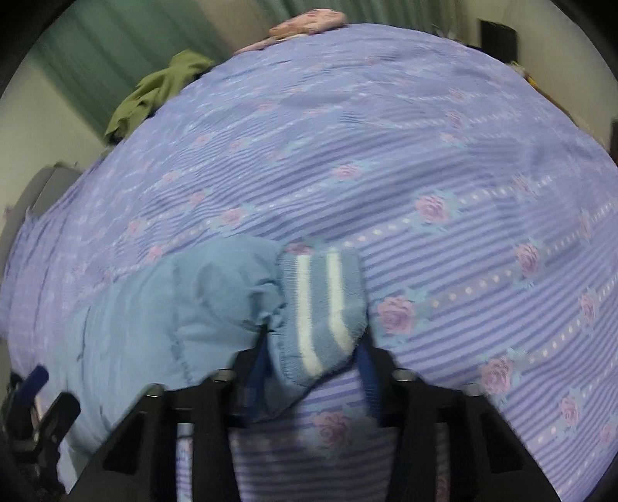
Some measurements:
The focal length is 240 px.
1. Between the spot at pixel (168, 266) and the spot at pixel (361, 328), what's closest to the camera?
spot at pixel (361, 328)
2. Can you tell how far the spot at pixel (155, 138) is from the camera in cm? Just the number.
34.7
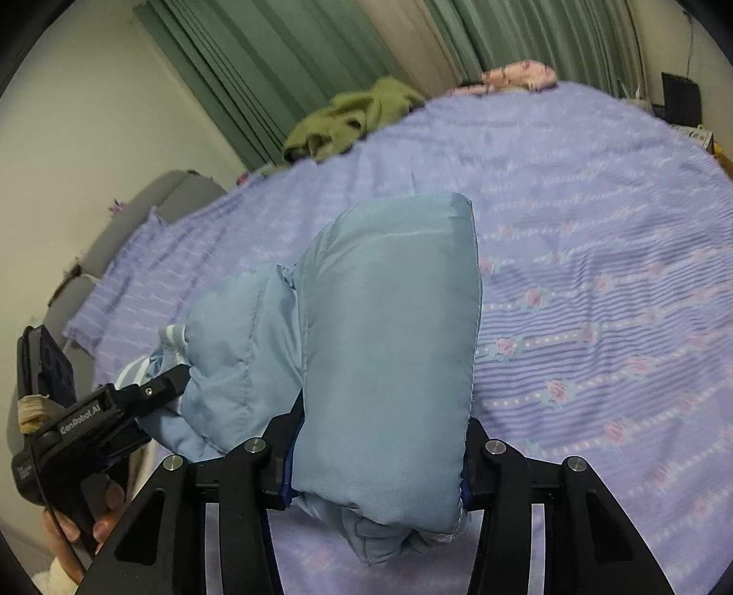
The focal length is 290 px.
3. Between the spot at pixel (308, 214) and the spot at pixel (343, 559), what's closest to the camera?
spot at pixel (343, 559)
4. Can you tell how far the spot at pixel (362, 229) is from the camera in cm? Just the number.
12.3
